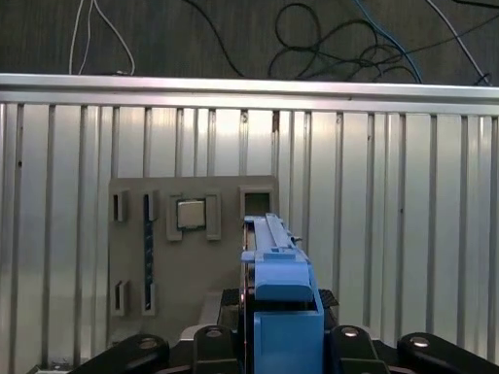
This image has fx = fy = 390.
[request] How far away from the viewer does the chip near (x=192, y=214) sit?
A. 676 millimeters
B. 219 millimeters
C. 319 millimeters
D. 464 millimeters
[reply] D. 464 millimeters
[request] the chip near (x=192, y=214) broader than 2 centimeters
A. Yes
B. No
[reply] A. Yes
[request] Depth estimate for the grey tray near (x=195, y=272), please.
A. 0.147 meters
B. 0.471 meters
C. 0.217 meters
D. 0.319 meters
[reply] B. 0.471 meters
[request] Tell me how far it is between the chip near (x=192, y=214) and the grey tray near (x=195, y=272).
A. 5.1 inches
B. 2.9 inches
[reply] B. 2.9 inches
